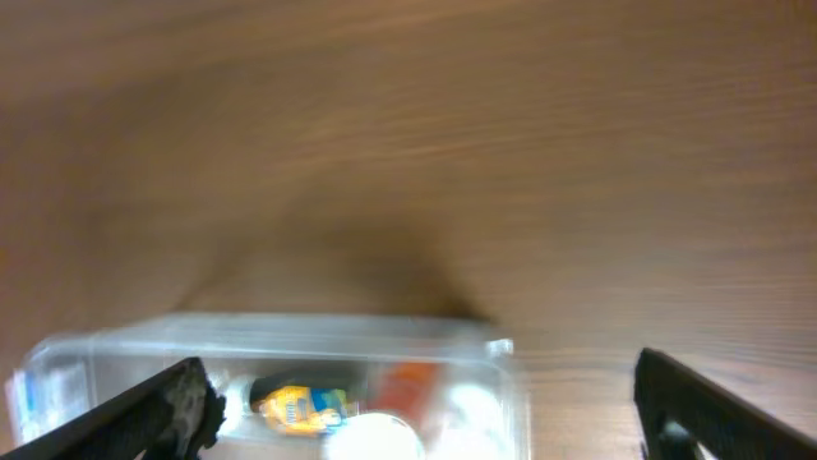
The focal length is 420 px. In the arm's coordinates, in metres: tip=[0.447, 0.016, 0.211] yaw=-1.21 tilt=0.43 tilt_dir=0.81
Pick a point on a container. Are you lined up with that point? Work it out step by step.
Container: pixel (81, 369)
Spot straight below the gripper: (464, 263)
Gap right in the picture ≈ -0.358 m
Gap up in the picture ≈ -0.112 m
Picture right, in the arm's axes = (cos(yaw), sin(yaw)) = (cos(-1.21), sin(-1.21)) = (0.353, -0.936)
Picture up, in the arm's axes = (-sin(yaw), cos(yaw)) = (0.936, 0.353)
Move = gap right × picture right + gap up × picture up = -0.358 × (0.353, -0.936) + (-0.112) × (0.936, 0.353) = (-0.231, 0.296) m
Goal = tip + move = (0.447, 0.016) + (-0.231, 0.296) = (0.216, 0.312) m
Distance to move = √((-0.231)² + 0.296²) = 0.375 m
Lined up (within 0.02 m)? 0.375 ≥ 0.02, so no
